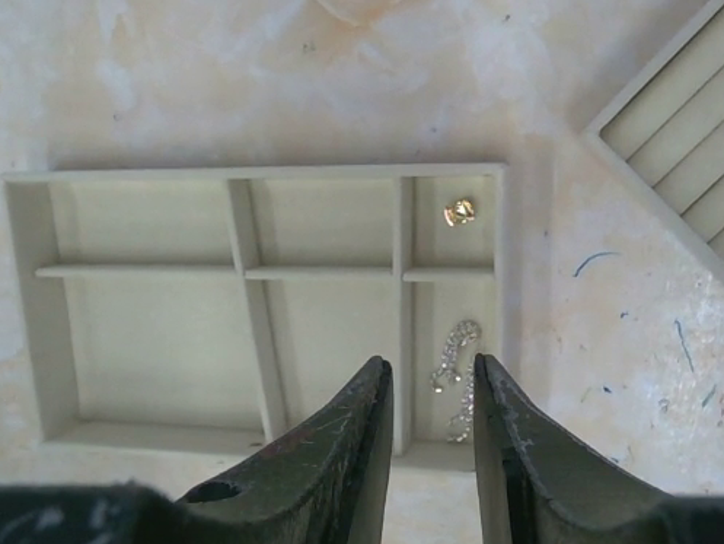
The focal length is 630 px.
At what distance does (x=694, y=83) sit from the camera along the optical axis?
8.92 inches

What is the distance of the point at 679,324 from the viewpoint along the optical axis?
0.26 m

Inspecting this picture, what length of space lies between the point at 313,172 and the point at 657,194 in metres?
0.14

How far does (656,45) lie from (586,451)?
21.2cm

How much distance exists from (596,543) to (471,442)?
0.26 m

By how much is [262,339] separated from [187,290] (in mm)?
47

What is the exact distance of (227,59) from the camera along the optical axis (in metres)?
0.29

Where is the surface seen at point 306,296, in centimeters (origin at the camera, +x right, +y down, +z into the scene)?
(-2.5, 1.2, 30.4)

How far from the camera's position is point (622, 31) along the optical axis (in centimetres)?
24.4

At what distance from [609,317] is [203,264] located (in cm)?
19.2

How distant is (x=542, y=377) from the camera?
27.8 centimetres

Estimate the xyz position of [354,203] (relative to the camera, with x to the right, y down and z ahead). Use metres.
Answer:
(-0.002, -0.031, 0.287)

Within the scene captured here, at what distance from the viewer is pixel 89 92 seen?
12.53 inches

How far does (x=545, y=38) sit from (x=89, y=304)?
0.833 feet

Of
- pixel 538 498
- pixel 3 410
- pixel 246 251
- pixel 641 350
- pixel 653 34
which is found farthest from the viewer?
pixel 3 410

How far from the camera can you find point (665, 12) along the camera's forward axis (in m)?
0.24

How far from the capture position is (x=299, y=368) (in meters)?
0.31

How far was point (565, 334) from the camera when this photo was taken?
0.27 metres

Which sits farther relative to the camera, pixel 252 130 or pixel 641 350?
pixel 252 130

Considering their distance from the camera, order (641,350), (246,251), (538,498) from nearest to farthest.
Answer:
(538,498)
(641,350)
(246,251)

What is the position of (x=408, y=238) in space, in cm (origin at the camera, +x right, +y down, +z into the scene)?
(2.1, -1.5, 27.4)

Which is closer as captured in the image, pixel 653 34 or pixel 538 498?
pixel 538 498

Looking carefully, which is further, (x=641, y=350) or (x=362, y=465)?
(x=641, y=350)
